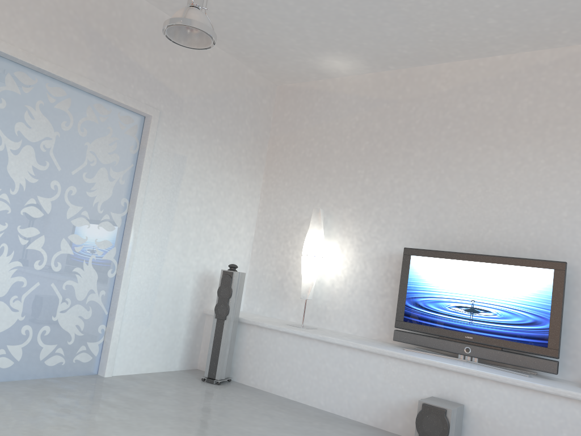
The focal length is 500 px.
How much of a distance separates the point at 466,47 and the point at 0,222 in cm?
432

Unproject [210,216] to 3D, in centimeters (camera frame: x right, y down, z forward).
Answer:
(-88, -2, 556)

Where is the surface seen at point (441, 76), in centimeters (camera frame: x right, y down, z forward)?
(153, -144, 511)

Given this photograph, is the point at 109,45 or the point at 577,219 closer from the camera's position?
the point at 577,219

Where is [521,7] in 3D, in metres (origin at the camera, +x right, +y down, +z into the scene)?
(1.83, -1.67, 3.98)

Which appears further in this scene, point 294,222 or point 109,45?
point 294,222

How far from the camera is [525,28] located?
4.27 meters

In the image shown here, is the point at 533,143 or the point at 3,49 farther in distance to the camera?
the point at 533,143

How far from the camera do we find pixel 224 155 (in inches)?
224

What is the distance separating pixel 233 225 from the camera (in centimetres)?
587

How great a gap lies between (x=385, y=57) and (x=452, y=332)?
110 inches

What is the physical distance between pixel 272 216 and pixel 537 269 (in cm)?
301

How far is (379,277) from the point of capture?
5.10 metres

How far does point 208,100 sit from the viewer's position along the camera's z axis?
5.45 meters

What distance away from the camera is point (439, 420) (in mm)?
3609

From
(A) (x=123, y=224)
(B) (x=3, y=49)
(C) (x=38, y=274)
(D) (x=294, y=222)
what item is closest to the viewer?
(B) (x=3, y=49)

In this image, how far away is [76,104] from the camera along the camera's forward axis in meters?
4.34

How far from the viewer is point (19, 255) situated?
4.01 meters

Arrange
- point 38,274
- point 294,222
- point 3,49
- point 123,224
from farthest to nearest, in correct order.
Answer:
point 294,222 → point 123,224 → point 38,274 → point 3,49

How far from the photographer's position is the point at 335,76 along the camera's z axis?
5.85 m

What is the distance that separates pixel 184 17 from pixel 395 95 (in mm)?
2683

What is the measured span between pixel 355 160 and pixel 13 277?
347 cm

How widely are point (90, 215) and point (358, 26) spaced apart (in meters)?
2.98
